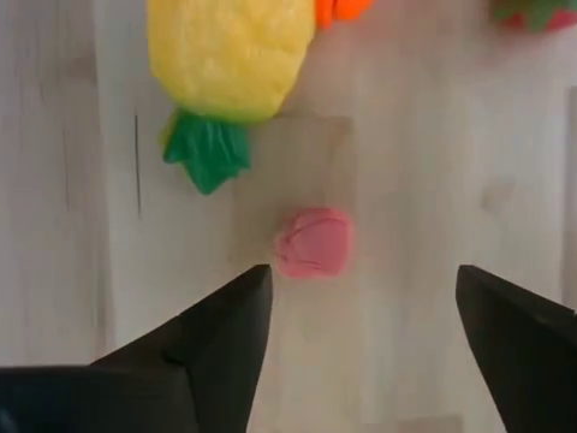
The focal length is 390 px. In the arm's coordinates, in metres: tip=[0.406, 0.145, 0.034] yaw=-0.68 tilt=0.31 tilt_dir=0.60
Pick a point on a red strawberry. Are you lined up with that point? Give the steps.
Red strawberry: at (541, 22)
Where the gripper would land: (355, 257)
Error right in the picture ≈ 0.059 m
Error up in the picture ≈ 0.083 m
Picture right, in the arm's axes = (cos(yaw), sin(yaw)) = (cos(-0.68), sin(-0.68)) = (0.778, -0.629)
Picture up, in the arm's axes = (-sin(yaw), cos(yaw)) = (0.629, 0.778)
Move = error right · picture right + error up · picture up = 0.059 · (0.778, -0.629) + 0.083 · (0.629, 0.778) = (0.098, 0.027) m
New position = tip + move = (0.406, 0.145) + (0.098, 0.027) = (0.504, 0.172) m
Length of the move = √(0.098² + 0.027²) = 0.102 m
Lined up (within 0.02 m)? 0.102 ≥ 0.02, so no
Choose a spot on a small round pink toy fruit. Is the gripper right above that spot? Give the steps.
Small round pink toy fruit: at (314, 241)
Where the gripper would land: (355, 257)
Error right in the picture ≈ -0.017 m
Error up in the picture ≈ 0.008 m
Picture right, in the arm's axes = (cos(yaw), sin(yaw)) = (cos(-0.68), sin(-0.68)) = (0.778, -0.629)
Picture up, in the arm's axes = (-sin(yaw), cos(yaw)) = (0.629, 0.778)
Move = error right · picture right + error up · picture up = -0.017 · (0.778, -0.629) + 0.008 · (0.629, 0.778) = (-0.008, 0.017) m
New position = tip + move = (0.406, 0.145) + (-0.008, 0.017) = (0.398, 0.162) m
Length of the move = √((-0.008)² + 0.017²) = 0.019 m
Lined up (within 0.02 m)? 0.019 < 0.02, so yes
